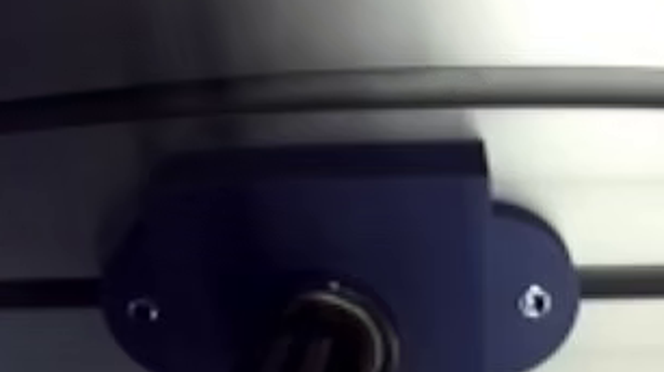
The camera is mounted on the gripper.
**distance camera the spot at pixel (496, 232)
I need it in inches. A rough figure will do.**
7 inches.

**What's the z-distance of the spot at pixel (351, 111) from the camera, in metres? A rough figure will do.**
0.19 metres.

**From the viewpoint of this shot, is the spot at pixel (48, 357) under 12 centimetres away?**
No.

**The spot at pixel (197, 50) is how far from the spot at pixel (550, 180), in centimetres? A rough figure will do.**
9 centimetres.

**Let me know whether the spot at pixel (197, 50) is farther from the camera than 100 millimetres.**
Yes.

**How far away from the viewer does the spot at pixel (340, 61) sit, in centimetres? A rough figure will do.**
19 centimetres.

